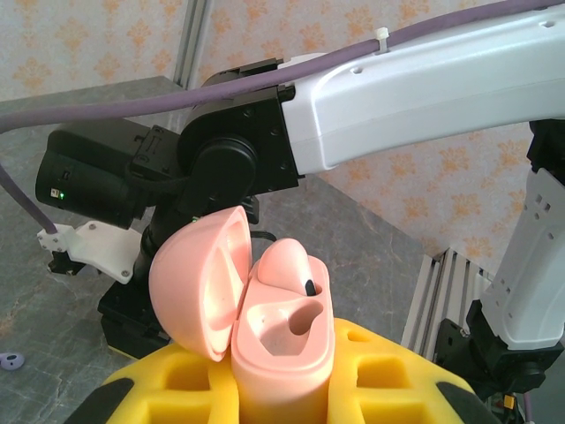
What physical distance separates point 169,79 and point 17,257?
0.604 metres

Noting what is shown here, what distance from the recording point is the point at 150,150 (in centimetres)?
22.1

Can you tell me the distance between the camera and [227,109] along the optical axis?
17.8 centimetres

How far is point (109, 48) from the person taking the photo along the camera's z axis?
2.159 feet

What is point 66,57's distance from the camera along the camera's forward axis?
0.598 meters

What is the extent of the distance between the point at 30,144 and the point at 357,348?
1.908 ft

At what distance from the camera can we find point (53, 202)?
221 mm

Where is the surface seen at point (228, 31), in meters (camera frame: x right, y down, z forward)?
(-0.111, -0.402, 0.765)

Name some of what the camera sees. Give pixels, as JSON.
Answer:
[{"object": "charging case", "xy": [282, 353]}]

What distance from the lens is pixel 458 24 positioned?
0.188m

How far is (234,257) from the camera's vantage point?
0.086 m

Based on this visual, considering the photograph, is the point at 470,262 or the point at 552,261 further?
the point at 470,262

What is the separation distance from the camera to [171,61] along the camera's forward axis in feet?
2.680

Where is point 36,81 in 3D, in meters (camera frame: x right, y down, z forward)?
(-0.405, -0.220, 0.577)

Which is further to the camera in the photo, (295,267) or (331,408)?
(295,267)

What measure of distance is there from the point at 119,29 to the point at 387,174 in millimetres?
595

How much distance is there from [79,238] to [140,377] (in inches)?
10.39

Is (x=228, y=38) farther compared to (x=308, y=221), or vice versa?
(x=228, y=38)
